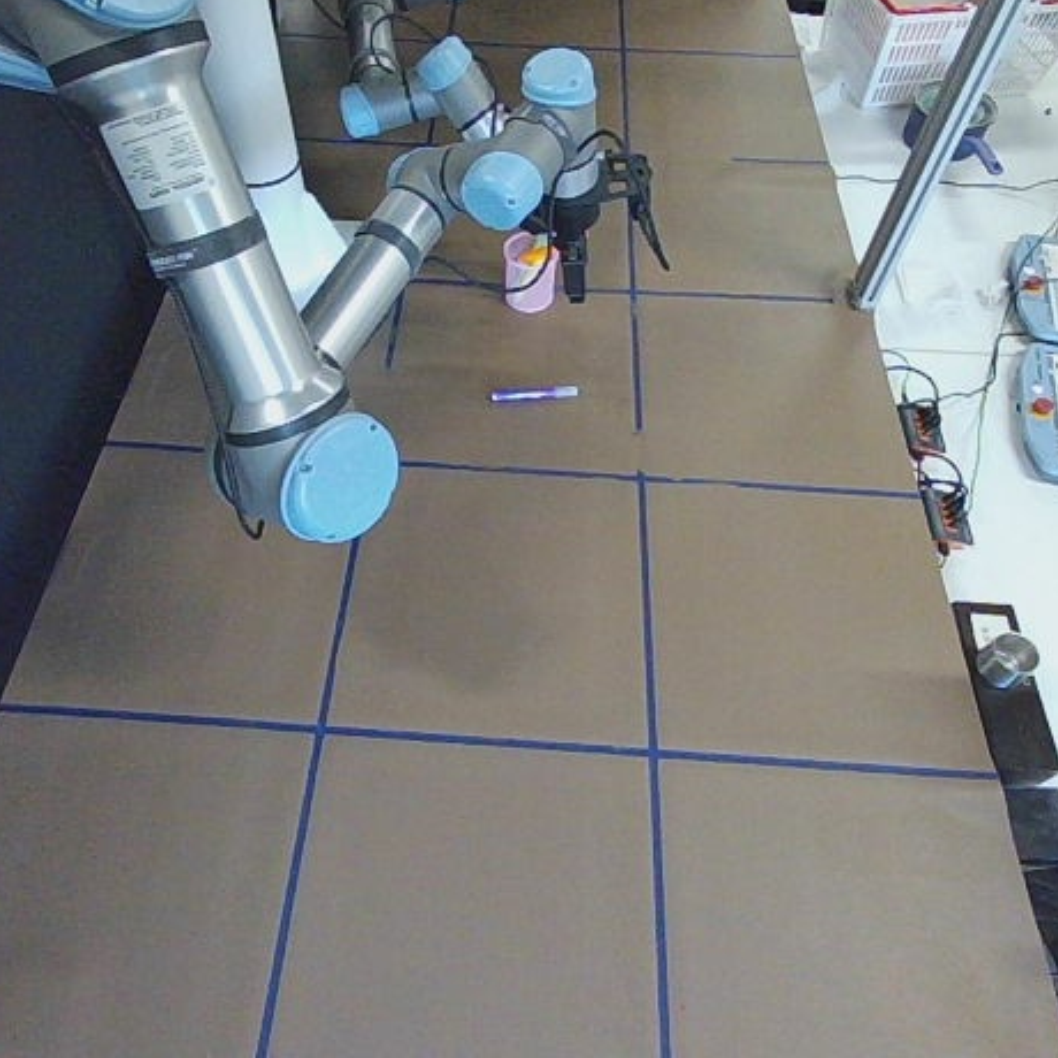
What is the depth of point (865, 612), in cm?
111.3
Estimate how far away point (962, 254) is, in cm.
168.1
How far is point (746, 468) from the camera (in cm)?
124.9
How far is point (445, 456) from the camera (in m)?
1.261
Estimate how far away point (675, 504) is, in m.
1.215
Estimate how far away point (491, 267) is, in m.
1.499
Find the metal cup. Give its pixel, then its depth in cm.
(1008, 658), 108.9 cm
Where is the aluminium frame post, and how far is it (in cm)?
(925, 182), 123.2 cm
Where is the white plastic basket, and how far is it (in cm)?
(895, 26), 180.5 cm
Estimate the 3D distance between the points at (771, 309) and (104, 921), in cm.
129.7
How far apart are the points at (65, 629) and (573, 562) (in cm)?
67.0
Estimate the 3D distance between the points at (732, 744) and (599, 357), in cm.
64.1
